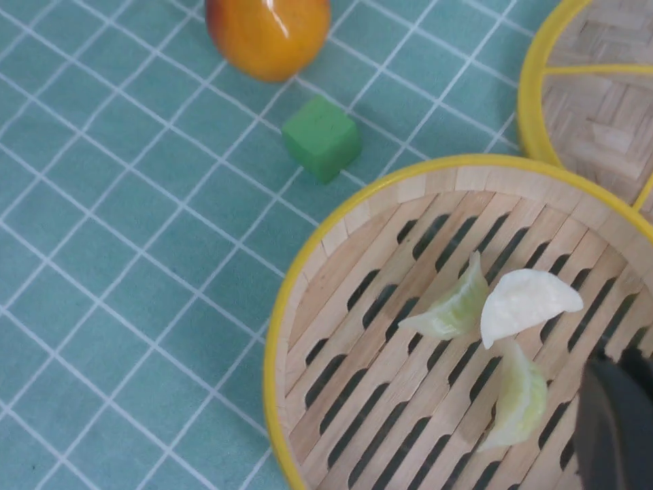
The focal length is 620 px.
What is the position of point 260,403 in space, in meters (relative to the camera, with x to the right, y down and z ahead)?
(-0.039, 0.094, 0.369)

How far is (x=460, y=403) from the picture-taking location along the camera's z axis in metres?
0.32

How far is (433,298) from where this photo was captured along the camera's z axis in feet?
1.13

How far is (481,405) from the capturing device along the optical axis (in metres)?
0.32

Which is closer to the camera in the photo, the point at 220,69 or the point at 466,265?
the point at 466,265

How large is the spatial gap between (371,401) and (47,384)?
20.5cm

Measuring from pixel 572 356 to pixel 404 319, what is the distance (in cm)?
9.3

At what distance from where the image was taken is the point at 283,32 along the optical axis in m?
0.39

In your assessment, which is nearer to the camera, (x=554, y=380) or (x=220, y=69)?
(x=554, y=380)

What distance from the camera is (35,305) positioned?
1.361ft

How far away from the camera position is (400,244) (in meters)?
0.36

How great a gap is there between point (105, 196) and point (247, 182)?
0.10 metres

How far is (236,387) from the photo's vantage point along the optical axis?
37.5 cm

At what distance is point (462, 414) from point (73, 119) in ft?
1.12

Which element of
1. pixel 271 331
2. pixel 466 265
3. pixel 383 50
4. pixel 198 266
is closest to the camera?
pixel 271 331

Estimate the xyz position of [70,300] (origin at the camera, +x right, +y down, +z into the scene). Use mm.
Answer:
(-164, 36, 413)

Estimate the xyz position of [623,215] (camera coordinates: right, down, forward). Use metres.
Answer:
(0.155, -0.016, 0.312)

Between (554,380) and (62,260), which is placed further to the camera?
(62,260)

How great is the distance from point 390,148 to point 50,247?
0.24 metres

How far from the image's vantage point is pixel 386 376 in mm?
333

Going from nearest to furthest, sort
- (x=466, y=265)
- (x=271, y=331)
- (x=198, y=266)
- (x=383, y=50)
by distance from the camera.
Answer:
1. (x=271, y=331)
2. (x=466, y=265)
3. (x=198, y=266)
4. (x=383, y=50)

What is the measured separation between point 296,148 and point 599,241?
192 millimetres

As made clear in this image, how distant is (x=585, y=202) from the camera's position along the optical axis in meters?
0.33
